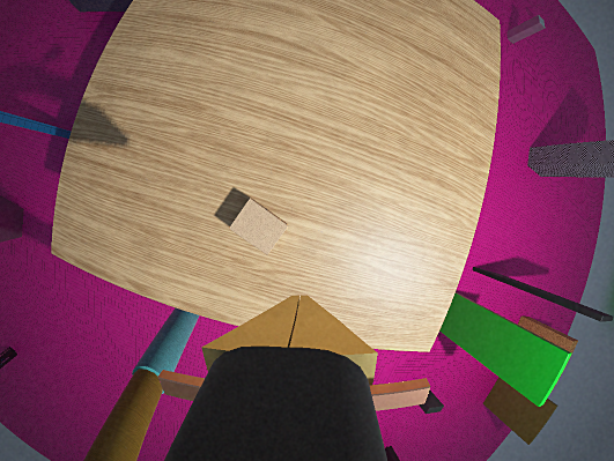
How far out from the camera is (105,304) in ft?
4.37

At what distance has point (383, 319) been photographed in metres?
0.55

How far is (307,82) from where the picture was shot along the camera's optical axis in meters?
0.45

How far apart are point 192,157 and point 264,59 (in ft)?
0.76

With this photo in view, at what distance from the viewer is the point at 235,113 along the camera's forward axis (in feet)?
1.43

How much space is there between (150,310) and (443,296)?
1.57m

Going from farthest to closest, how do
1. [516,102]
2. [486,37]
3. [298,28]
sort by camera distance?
[516,102] → [486,37] → [298,28]

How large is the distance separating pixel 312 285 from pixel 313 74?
41.3cm

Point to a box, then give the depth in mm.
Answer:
[258,225], 431 mm

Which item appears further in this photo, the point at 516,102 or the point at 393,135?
the point at 516,102

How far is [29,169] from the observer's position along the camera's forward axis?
1088mm

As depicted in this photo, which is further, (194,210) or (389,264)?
(389,264)

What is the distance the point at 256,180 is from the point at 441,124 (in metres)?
0.42

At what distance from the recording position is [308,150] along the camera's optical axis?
18.42 inches

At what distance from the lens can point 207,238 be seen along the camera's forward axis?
18.25 inches

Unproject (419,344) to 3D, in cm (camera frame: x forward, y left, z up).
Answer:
(57.9, -27.7, -29.1)

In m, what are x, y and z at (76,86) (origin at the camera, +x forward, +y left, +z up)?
(1.077, 1.541, 0.913)

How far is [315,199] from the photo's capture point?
484 mm
